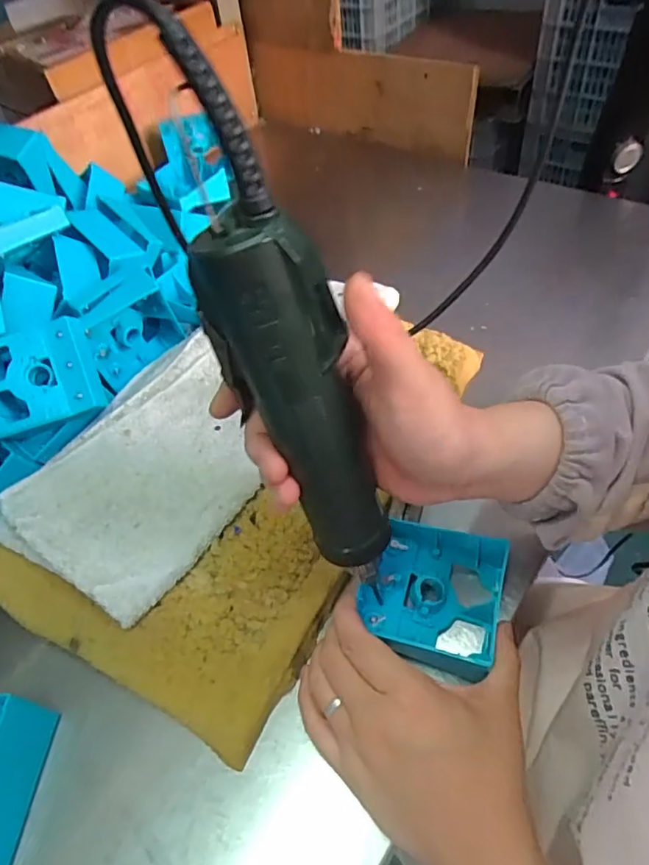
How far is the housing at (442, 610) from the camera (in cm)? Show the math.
Edges: (357, 587), (499, 614)
Physical size across the line of sight ≈ 9.6 cm
Size in the image = sqrt((499 - 357)^2 + (614 - 587)^2) = 145 px
Focal length ≈ 560 px
Depth = focal length * physical size / size in the image = 560 * 9.6 / 145 = 37.1 cm
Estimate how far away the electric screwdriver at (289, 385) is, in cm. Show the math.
Edges: (228, 206), (365, 565)
Physical size across the line of sight ≈ 17.9 cm
Size in the image = sqrt((365 - 228)^2 + (565 - 206)^2) = 384 px
Depth = focal length * physical size / size in the image = 560 * 17.9 / 384 = 26.1 cm
